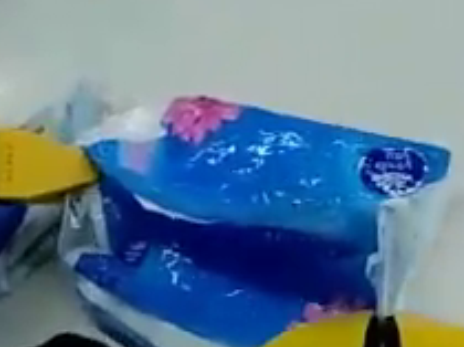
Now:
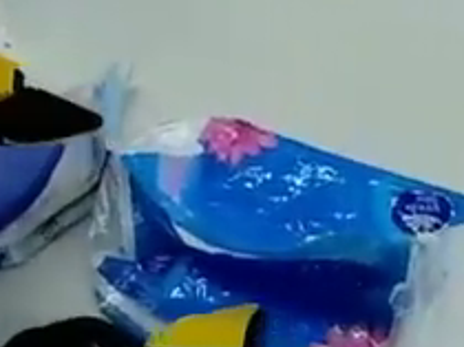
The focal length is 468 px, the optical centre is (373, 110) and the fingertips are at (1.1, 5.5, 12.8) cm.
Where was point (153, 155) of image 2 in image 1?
[115, 142]
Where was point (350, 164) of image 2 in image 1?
[314, 126]
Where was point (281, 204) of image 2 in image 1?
[245, 176]
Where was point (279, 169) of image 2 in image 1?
[242, 140]
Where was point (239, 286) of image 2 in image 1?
[212, 263]
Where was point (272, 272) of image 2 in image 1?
[239, 242]
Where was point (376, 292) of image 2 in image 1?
[352, 262]
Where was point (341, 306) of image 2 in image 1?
[316, 279]
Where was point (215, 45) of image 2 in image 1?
[180, 38]
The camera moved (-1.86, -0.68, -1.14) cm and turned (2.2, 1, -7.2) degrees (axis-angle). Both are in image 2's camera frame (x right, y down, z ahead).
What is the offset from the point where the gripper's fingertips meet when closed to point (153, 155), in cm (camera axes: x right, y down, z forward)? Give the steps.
Match in image 1: (115, 142)
Lens distortion: too large to triangulate
Depth ≈ 18.2 cm
Right of the camera ≈ -9.3 cm
Down from the camera ≈ 1.9 cm
From the fingertips = (right, down, depth) - fingertips = (-9.3, 1.9, 18.2) - (1.1, 5.5, 12.8) = (-10.4, -3.6, 5.4) cm
Between the fingers? no
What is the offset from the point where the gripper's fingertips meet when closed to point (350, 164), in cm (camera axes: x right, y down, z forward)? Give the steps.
Match in image 1: (314, 126)
Lens distortion: small
Without the rotation = (314, 126) rotated by (-2.2, -1, 7.2) degrees = (303, 136)
Parallax in x = 303 - 350 = -47 px
Pixels from centre = 303 - 373 = -70 px
Depth = (focal length · move right - pixels from centre · move ahead) / parallax = (468 · (-1.86) - (-70) · (-1.14)) / (-47) = (-870.48 - 79.8) / (-47) = -950.28 / (-47) = 20.2 cm
Right of the camera = (x - centre x) · depth / focal length = (350 - 373) · 20.2 / 468 = -1.0 cm
Down from the camera = (y - centre y) · depth / focal length = (164 - 110) · 20.2 / 468 = 2.3 cm
From the fingertips = (right, down, depth) - fingertips = (-1.0, 2.3, 20.2) - (1.1, 5.5, 12.8) = (-2.1, -3.2, 7.4) cm
Between the fingers? no
